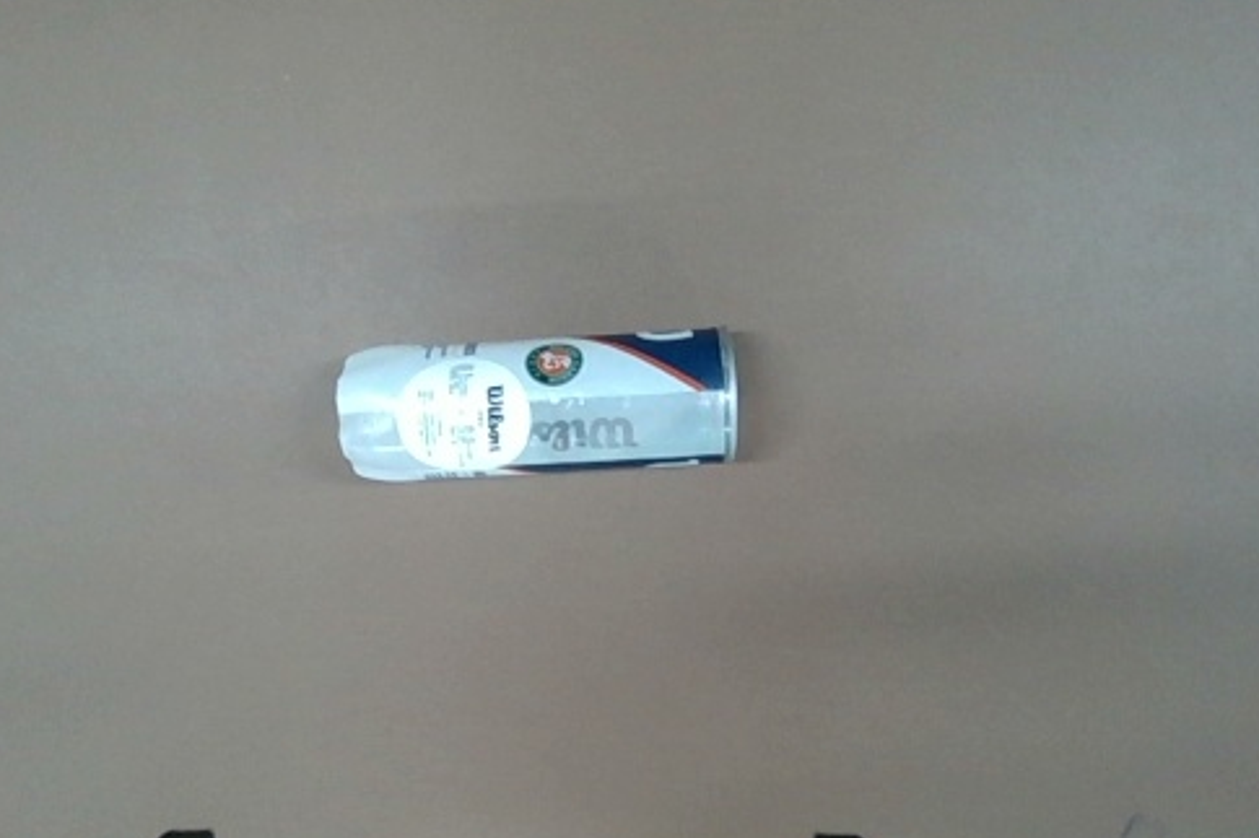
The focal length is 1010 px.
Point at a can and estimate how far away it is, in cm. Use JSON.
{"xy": [637, 398], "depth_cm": 52.1}
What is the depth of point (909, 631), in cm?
60.8
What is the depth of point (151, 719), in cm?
63.2
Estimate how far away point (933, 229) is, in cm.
57.4
